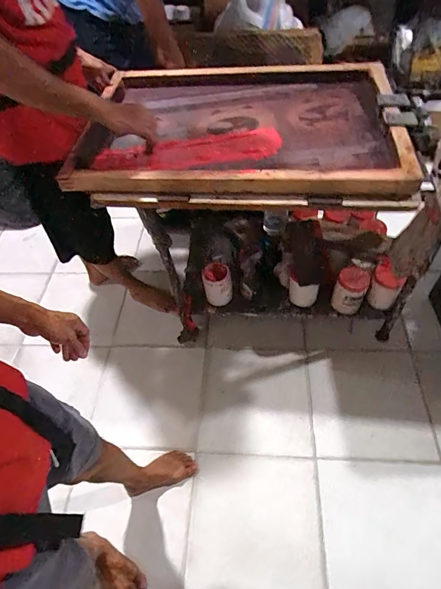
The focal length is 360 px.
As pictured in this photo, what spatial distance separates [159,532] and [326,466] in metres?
0.57

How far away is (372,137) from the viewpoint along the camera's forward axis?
99.9cm

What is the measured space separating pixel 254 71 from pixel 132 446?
1.34 metres

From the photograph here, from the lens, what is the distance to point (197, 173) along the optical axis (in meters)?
0.90

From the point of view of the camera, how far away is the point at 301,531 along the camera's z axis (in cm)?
107.9

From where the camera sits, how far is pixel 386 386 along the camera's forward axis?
133.6 centimetres

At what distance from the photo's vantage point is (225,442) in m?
1.26

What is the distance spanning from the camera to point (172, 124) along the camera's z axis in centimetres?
116.4

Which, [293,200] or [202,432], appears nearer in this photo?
[293,200]

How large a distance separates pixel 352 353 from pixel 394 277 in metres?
0.37

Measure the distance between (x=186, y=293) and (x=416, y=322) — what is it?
972 millimetres

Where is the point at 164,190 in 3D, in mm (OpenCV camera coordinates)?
(-144, -266, 927)

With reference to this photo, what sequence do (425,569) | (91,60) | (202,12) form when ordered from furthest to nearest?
(202,12)
(91,60)
(425,569)

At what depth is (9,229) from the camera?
203.4 centimetres

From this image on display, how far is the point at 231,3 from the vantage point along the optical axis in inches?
87.80

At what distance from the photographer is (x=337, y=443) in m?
1.24

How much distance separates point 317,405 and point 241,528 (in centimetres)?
47.7

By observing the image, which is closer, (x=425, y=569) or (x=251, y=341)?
(x=425, y=569)

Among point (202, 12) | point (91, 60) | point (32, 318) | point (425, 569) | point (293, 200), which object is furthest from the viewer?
point (202, 12)

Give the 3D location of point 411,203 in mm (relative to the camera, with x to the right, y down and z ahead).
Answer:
(439, -209, 830)

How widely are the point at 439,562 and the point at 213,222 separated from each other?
1426mm

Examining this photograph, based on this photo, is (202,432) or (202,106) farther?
(202,432)

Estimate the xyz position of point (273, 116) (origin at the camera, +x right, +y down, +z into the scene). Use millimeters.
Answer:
(163, -547, 1108)
